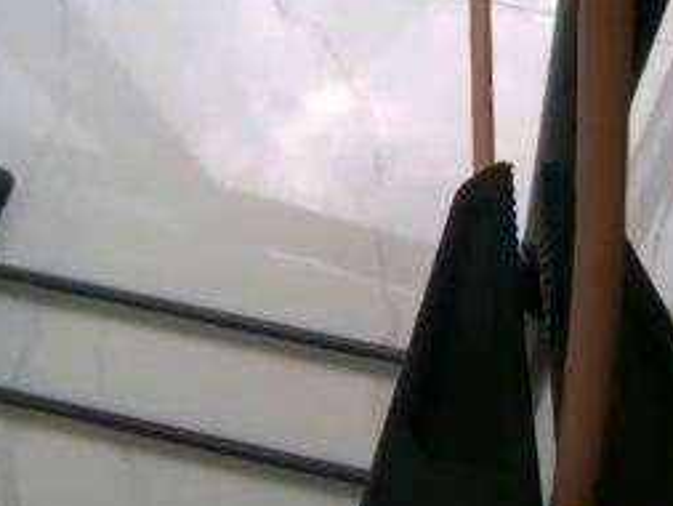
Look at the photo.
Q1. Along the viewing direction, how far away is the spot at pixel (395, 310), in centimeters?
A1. 106.5 centimeters.

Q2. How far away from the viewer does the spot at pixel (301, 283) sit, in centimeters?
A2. 109.0 centimeters.

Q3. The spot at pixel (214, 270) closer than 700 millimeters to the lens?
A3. Nope.

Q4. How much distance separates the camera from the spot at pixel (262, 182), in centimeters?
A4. 113.0 centimeters.

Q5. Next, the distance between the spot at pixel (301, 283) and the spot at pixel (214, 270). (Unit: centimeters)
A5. 11.3 centimeters.

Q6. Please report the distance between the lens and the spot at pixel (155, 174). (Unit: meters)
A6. 1.156 meters.

